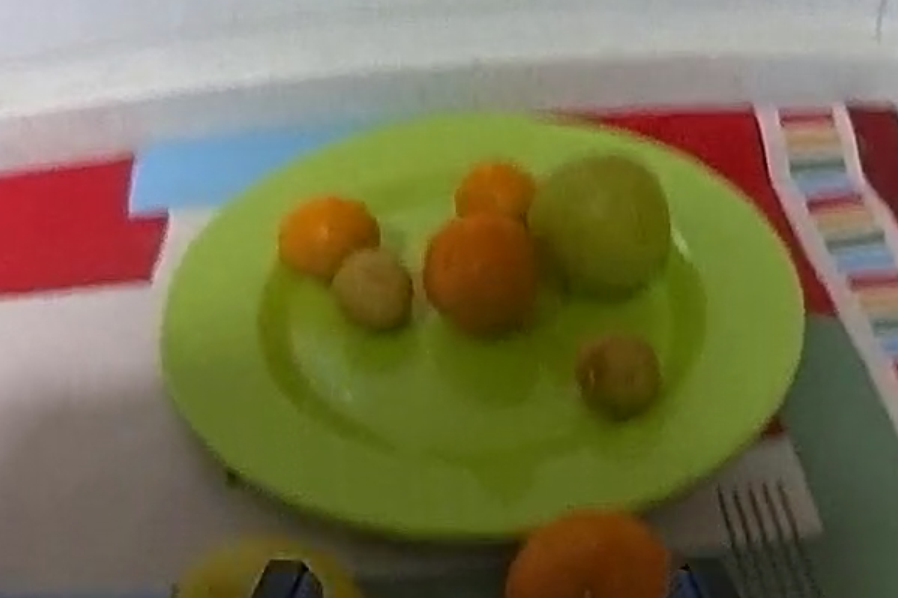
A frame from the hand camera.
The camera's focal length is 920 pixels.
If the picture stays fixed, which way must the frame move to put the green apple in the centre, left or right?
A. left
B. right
B
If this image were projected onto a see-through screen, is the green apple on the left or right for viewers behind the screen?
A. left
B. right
A
